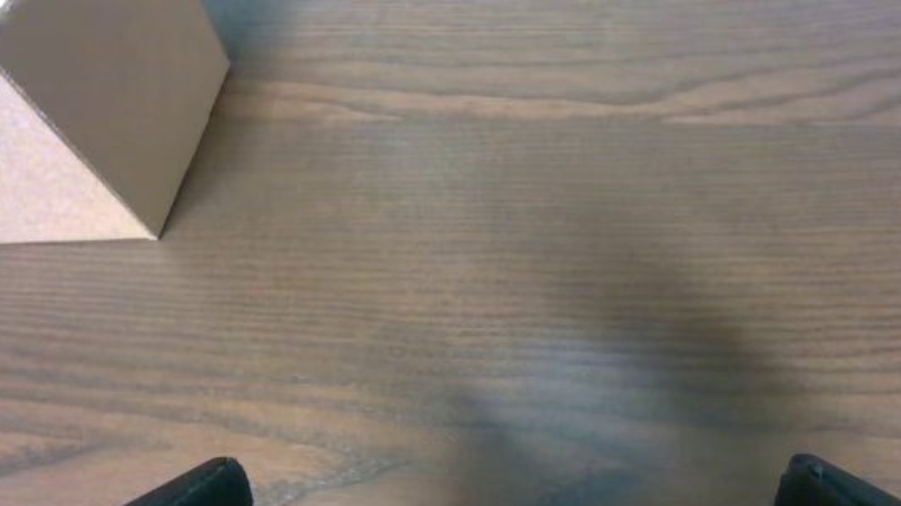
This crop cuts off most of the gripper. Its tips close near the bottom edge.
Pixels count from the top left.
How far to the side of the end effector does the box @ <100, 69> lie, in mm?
Should be 161 mm left.
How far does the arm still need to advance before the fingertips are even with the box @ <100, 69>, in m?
Something like 0.158 m.
